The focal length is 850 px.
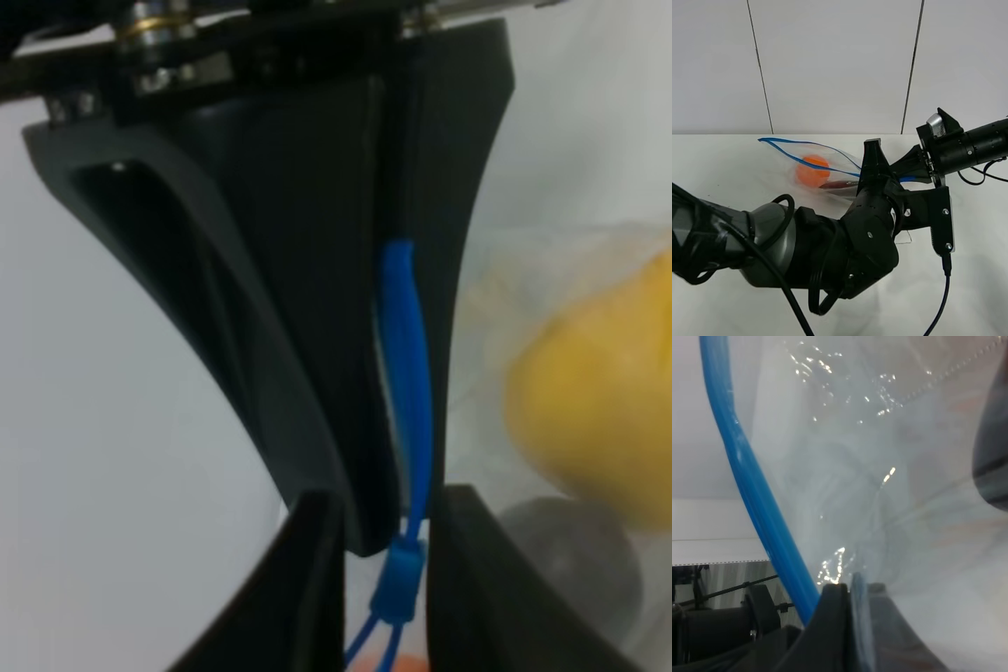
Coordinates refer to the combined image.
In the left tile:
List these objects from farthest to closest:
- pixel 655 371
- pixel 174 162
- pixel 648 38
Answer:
pixel 648 38 → pixel 655 371 → pixel 174 162

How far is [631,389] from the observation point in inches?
6.63

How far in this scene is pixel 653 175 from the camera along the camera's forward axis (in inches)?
9.31

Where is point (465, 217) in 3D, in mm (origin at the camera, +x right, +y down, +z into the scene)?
(15, -14, 98)

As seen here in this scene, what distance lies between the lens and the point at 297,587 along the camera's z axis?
0.093 m

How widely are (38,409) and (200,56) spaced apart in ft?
1.092

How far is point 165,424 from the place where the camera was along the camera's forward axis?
0.381m

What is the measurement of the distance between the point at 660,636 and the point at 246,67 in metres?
0.208

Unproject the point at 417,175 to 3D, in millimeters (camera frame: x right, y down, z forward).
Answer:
(9, -17, 90)

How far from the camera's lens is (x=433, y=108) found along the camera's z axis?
87mm

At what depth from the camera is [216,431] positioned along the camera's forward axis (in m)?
0.380

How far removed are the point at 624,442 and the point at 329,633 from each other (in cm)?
9.9

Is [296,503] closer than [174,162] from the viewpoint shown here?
No

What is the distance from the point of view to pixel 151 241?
9.8 centimetres

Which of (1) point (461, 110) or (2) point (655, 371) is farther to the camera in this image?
(2) point (655, 371)

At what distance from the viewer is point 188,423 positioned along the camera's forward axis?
38.0cm

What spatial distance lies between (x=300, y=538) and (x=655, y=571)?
15.7cm
